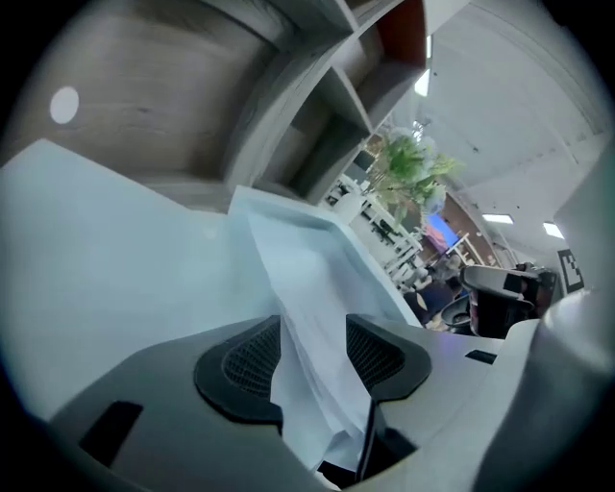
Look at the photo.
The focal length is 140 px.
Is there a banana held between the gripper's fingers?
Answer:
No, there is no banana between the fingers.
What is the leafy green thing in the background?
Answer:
It looks like a plant or a flower arrangement.
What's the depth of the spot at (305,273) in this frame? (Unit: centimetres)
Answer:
21.2 centimeters or so.
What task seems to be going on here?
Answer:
The gripper seems to be handling thin white sheets that look like paper.
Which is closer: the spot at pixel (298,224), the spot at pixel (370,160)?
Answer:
The spot at pixel (298,224) is in front.
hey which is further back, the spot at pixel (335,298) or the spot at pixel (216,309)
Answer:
The spot at pixel (335,298) is deeper.
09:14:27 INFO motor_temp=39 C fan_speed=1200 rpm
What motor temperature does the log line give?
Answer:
39 C
